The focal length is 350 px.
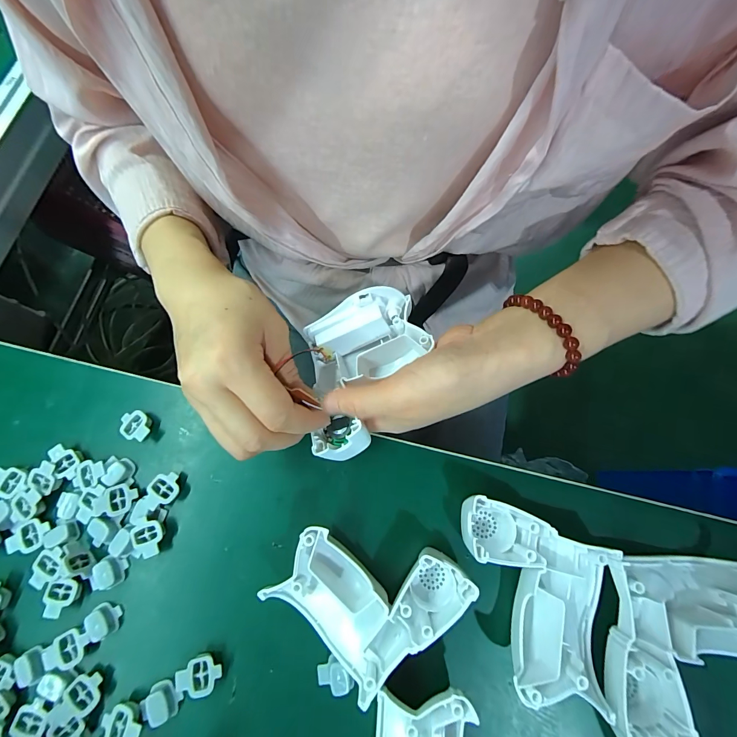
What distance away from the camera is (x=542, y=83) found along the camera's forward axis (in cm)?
15.2

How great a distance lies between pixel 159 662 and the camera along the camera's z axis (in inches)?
9.49

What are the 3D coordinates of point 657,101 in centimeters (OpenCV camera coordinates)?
(11.6, -10.7, 14.2)

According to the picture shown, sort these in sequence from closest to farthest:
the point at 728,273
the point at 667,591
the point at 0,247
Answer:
the point at 728,273, the point at 667,591, the point at 0,247

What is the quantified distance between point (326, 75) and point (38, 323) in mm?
1447

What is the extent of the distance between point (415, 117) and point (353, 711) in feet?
1.15

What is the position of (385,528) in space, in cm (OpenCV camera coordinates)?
(1.2, 11.6, 25.6)

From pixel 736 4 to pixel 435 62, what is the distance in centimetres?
12.8

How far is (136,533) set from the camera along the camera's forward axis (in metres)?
0.25

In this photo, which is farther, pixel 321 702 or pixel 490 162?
pixel 321 702

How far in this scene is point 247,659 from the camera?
9.40 inches

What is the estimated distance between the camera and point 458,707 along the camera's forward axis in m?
0.20

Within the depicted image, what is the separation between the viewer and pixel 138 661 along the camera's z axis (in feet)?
0.79

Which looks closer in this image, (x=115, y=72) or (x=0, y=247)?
(x=115, y=72)

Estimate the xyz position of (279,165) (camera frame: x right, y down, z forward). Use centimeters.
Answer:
(-5.6, -12.7, 22.1)

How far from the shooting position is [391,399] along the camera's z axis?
20.6cm

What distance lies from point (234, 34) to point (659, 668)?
0.40 metres

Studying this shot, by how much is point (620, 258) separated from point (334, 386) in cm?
20.6

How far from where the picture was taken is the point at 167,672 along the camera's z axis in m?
0.24

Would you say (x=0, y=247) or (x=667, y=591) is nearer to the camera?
(x=667, y=591)

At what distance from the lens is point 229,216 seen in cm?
29.8

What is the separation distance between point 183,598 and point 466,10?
1.210 ft

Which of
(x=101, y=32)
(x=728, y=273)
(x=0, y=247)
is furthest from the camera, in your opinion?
(x=0, y=247)
